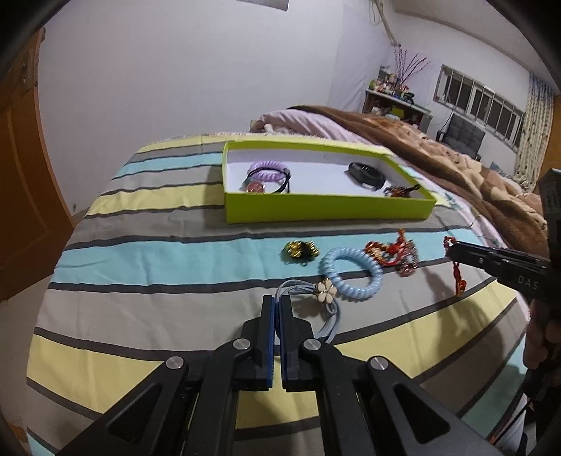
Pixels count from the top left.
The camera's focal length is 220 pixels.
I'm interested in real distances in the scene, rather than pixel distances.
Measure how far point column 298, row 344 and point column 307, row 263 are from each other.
The straight-line distance between point column 298, row 344 and point column 307, row 263 is 0.104 m.
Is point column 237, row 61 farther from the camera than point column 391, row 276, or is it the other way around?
In this photo, of point column 237, row 61 and point column 391, row 276, the more distant one is point column 237, row 61.
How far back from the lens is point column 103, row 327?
The distance from the camera to point column 103, row 327 comes out to 0.111 m.
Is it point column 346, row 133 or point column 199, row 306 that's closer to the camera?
The nearer to the camera, of point column 346, row 133 and point column 199, row 306, is point column 199, row 306.
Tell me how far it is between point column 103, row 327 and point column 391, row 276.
In the real scene, point column 103, row 327 and point column 391, row 276 are separated by 0.246 m, point to point.
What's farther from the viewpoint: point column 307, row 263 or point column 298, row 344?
Seen from the camera, of point column 307, row 263 and point column 298, row 344 the further one is point column 307, row 263.
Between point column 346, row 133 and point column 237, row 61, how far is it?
Point column 237, row 61 and point column 346, row 133 are 0.957 m apart.
